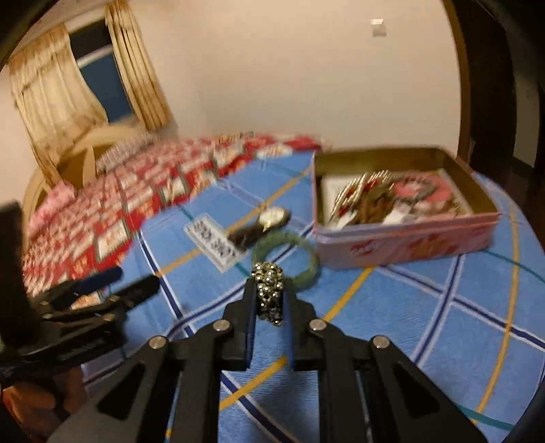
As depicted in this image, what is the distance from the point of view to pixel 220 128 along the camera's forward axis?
2074 millimetres

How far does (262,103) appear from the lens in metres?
1.501

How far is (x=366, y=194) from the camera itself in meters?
0.207

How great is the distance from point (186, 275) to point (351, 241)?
172mm

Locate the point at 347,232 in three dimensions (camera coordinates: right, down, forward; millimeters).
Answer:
(63, 0, 153)

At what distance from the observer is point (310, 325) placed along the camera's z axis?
0.241 feet

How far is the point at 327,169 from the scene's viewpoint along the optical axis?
0.910 ft

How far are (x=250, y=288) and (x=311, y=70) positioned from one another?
4.887ft

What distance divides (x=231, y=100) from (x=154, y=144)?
831 mm

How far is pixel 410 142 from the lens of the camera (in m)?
0.955

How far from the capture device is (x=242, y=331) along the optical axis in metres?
0.074

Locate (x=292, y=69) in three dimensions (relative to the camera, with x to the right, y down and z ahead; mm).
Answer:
(186, -1142, 1125)

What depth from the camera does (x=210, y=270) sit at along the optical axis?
0.218m

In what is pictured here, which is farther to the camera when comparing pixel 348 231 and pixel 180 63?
pixel 180 63

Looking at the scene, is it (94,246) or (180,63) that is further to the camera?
(180,63)

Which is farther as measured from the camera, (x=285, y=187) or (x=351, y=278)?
(x=285, y=187)

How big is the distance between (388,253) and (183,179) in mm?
441
